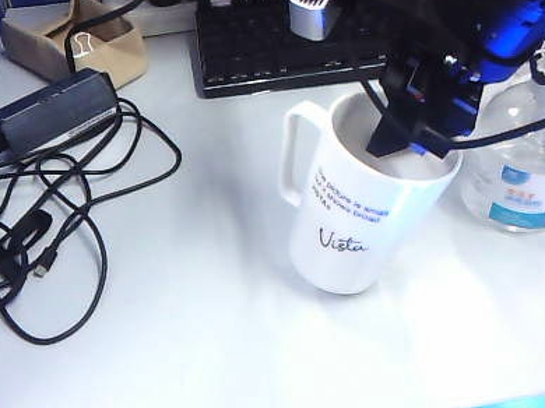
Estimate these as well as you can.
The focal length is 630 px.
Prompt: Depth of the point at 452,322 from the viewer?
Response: 45.4 cm

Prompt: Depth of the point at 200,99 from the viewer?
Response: 64.6 cm

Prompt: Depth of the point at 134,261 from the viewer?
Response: 49.9 cm

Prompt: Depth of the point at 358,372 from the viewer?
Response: 43.0 cm

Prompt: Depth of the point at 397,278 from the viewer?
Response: 48.2 cm

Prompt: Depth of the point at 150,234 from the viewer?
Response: 51.9 cm

